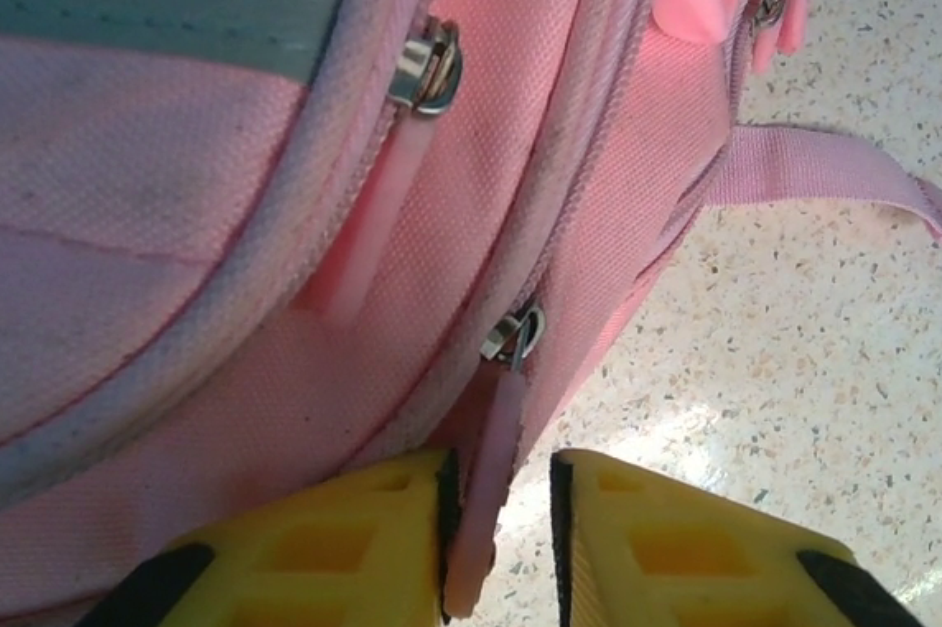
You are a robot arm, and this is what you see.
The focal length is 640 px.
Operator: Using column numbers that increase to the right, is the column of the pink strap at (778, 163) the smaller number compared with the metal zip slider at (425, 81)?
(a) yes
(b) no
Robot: (b) no
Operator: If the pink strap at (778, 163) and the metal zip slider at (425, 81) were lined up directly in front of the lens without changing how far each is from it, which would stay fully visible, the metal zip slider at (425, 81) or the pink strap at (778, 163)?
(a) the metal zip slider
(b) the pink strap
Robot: (a) the metal zip slider
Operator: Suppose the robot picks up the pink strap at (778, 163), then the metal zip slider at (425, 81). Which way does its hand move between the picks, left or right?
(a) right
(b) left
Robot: (b) left
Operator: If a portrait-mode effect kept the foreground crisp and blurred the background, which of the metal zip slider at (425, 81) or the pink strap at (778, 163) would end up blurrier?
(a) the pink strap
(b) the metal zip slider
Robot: (a) the pink strap
